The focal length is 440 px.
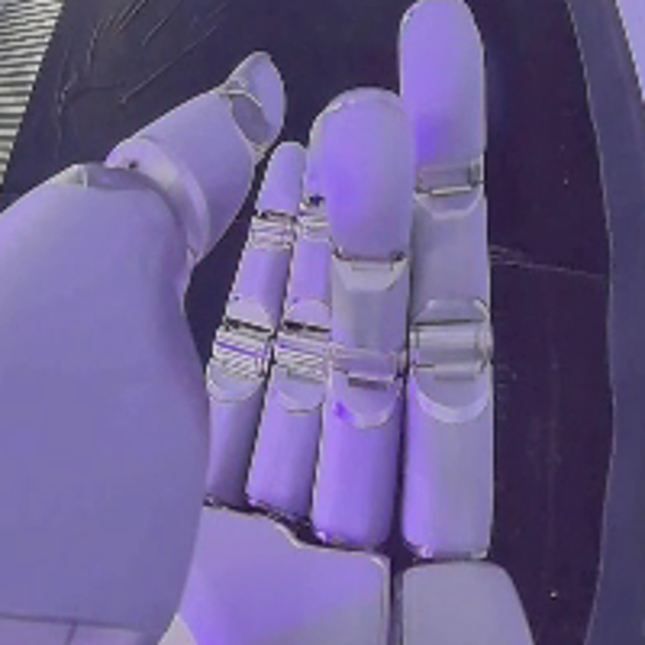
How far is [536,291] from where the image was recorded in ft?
2.534

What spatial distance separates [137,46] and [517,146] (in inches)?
34.35

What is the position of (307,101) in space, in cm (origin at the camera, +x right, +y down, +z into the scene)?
(-1.5, -35.5, 85.4)

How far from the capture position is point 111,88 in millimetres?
874

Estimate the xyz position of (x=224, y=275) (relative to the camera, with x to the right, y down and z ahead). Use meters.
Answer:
(-0.172, -0.066, 0.763)

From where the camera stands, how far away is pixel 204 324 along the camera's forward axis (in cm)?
74.4

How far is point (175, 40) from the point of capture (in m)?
0.902

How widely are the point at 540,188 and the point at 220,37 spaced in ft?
2.377

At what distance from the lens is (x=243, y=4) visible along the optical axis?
0.924 m

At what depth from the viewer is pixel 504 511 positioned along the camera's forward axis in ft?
2.280

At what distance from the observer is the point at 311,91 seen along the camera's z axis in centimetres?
85.9

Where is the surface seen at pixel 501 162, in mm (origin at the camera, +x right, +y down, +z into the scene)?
(358, -230, 827)

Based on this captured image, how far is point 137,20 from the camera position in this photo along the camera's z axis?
923 millimetres

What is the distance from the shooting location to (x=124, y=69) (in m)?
0.887
